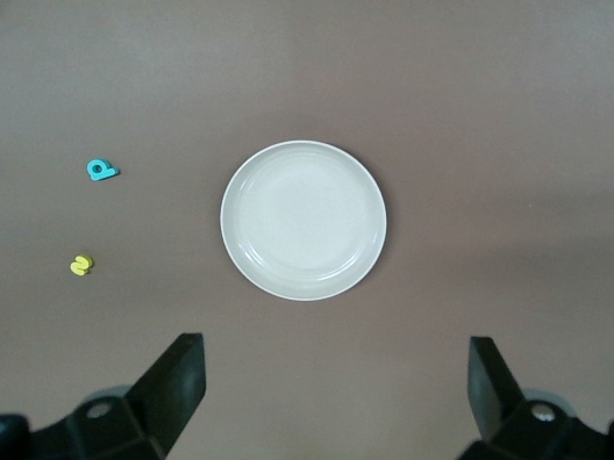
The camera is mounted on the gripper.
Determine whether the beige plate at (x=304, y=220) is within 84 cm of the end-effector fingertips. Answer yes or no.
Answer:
Yes
